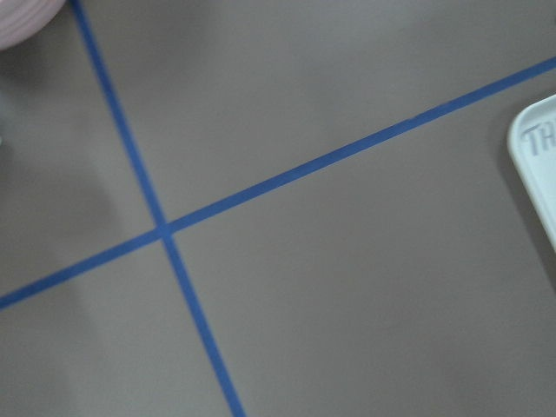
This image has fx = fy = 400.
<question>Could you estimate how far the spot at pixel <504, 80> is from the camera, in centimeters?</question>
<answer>Around 36.5cm</answer>
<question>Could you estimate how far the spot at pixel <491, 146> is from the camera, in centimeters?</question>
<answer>Around 36.2cm</answer>
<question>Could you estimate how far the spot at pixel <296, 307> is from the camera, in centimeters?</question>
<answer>Around 34.5cm</answer>
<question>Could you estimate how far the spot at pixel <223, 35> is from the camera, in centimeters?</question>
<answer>Around 35.7cm</answer>
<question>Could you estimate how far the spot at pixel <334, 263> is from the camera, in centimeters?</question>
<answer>Around 34.9cm</answer>
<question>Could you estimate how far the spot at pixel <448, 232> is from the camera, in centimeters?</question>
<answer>Around 35.5cm</answer>
